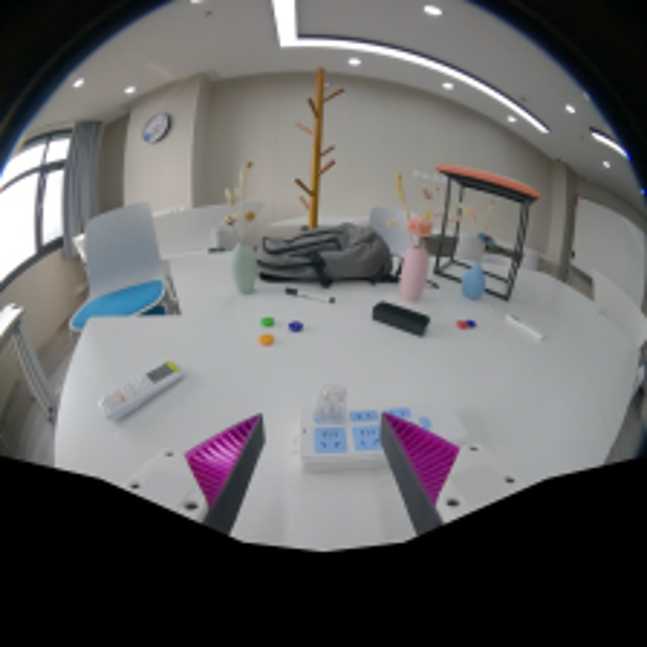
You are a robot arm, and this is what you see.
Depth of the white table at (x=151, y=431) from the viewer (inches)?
about 10.5 in
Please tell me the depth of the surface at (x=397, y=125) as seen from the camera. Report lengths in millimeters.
about 2166 mm
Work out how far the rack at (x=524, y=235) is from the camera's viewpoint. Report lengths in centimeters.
about 66.6 cm
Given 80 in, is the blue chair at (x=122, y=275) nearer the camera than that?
yes
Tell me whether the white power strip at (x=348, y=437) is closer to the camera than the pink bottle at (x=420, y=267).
yes
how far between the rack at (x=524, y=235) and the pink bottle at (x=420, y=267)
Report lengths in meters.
about 0.504 m
